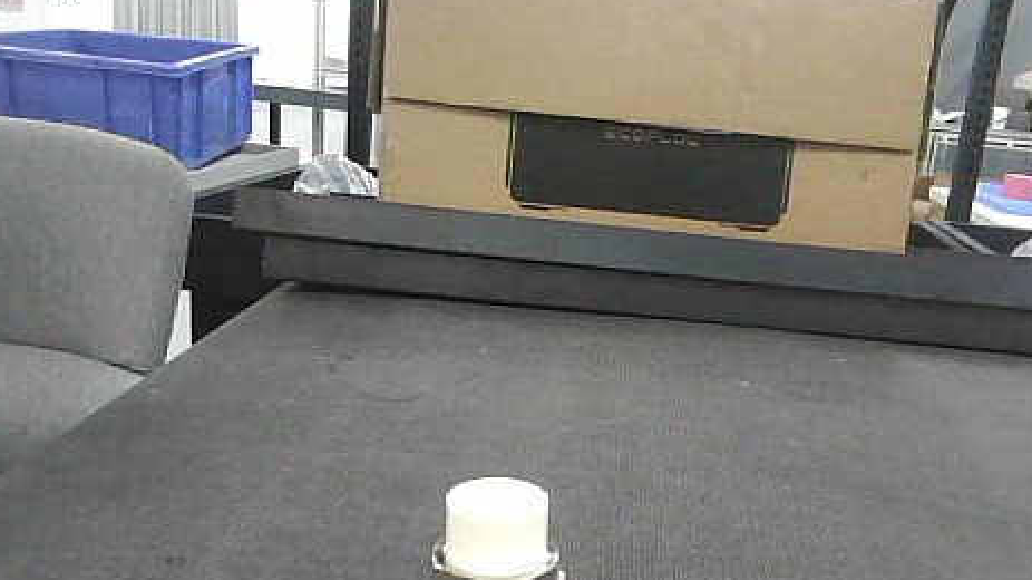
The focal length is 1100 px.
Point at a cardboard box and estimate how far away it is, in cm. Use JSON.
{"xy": [582, 92], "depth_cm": 91.8}
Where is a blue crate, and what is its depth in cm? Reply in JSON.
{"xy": [177, 94], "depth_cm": 147.5}
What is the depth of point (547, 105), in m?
0.921
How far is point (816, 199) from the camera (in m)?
0.939
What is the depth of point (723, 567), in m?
0.520
